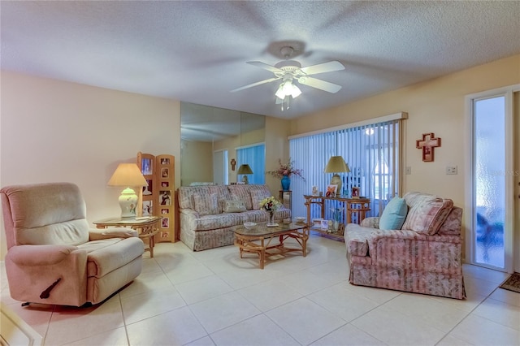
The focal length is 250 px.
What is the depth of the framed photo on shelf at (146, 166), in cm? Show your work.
Edge pixels: (146, 158), (146, 175)
Real span ≈ 27.9 cm
Apparent span = 175 - 158 = 17 px
Depth = focal length * real span / apparent span = 250 * 27.9 / 17 = 410.3 cm
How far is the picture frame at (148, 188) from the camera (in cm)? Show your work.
Edge pixels: (147, 179), (147, 195)
Real span ≈ 26.4 cm
Apparent span = 195 - 179 = 16 px
Depth = focal length * real span / apparent span = 250 * 26.4 / 16 = 412.5 cm
